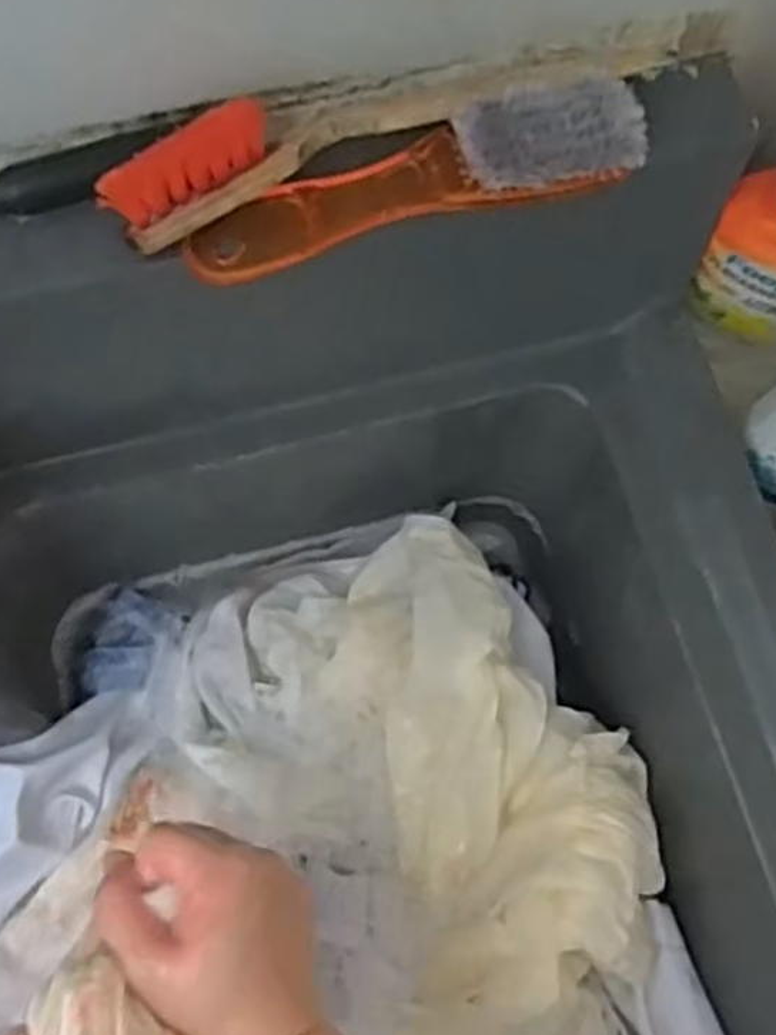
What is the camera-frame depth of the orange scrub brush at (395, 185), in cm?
41.1
